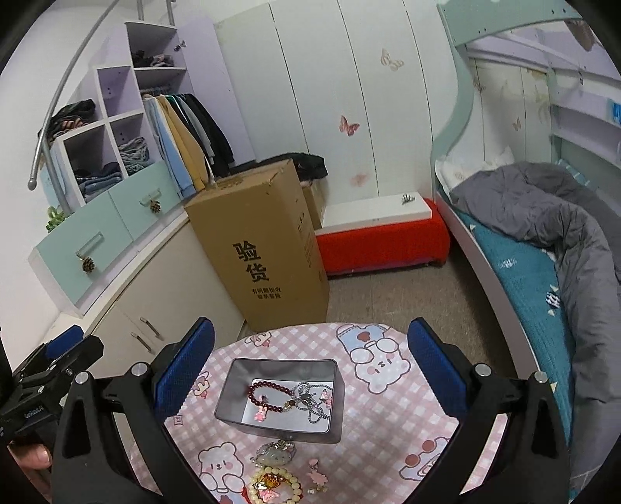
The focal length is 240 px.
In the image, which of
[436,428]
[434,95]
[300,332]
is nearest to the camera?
[436,428]

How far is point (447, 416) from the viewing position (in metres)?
0.206

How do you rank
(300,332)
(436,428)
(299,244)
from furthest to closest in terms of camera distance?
(299,244), (300,332), (436,428)

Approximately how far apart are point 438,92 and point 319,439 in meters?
1.625

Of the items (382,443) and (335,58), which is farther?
(335,58)

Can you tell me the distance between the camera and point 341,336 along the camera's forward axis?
1.188ft

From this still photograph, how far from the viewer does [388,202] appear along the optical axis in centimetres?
140.4

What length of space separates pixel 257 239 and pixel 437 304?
3.239 ft

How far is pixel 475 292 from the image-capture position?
43.84 inches

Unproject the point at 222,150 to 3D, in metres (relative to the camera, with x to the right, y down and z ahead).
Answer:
(-0.512, -0.601, 1.257)

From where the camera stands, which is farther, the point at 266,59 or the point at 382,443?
the point at 266,59

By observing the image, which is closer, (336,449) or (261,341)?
(336,449)

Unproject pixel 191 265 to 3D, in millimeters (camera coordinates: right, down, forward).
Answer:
(-521, 58, 974)

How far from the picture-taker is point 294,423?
0.258 m

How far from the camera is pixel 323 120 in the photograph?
4.206ft

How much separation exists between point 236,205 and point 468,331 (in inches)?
47.44

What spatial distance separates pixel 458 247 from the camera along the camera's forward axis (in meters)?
1.438

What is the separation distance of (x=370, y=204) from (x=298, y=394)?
4.318 ft

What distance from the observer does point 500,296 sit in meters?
0.667

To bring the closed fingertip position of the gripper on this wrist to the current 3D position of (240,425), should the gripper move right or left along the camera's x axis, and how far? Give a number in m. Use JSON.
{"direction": "left", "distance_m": 0.083}

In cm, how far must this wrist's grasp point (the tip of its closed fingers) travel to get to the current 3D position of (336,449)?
22.4

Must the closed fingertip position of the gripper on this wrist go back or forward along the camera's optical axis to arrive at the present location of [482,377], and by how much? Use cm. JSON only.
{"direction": "back", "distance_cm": 7.3}

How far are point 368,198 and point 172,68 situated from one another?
1522 mm

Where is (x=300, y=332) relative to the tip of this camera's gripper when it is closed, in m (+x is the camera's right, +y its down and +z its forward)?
(-0.016, 0.099, 0.262)

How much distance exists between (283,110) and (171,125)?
0.669m

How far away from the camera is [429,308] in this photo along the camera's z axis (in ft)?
3.783

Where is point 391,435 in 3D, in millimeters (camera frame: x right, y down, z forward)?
(98, 221, 213)
